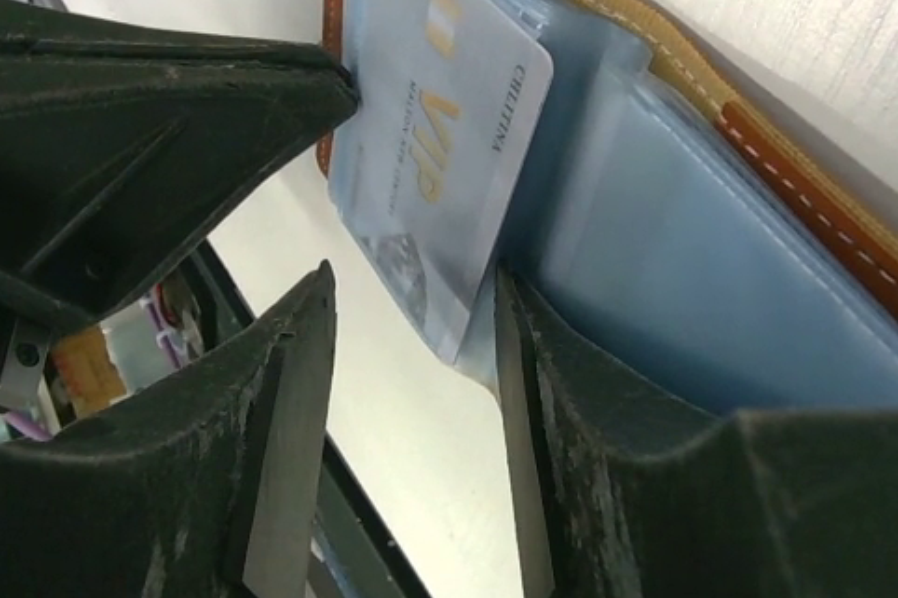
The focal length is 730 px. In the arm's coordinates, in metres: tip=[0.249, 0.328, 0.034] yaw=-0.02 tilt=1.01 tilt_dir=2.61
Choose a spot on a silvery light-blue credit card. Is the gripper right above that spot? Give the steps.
Silvery light-blue credit card: pixel (446, 60)
Spot straight below the gripper: (444, 275)
Gap right in the image ~ 0.004 m
Gap up in the image ~ 0.047 m
Image right, in the arm's axes = (cos(yaw), sin(yaw)) = (cos(-0.02), sin(-0.02)) = (1.000, -0.020)
Image up, in the arm's axes = (-sin(yaw), cos(yaw)) = (0.020, 1.000)
Move = gap right * image right + gap up * image up = 0.004 * (1.000, -0.020) + 0.047 * (0.020, 1.000) = (0.005, 0.047) m
Goal = tip + move = (0.249, 0.328) + (0.005, 0.047) = (0.254, 0.375) m
Distance to move = sqrt(0.005**2 + 0.047**2) = 0.047 m
Lined up (within 0.02 m)? 0.047 >= 0.02, so no
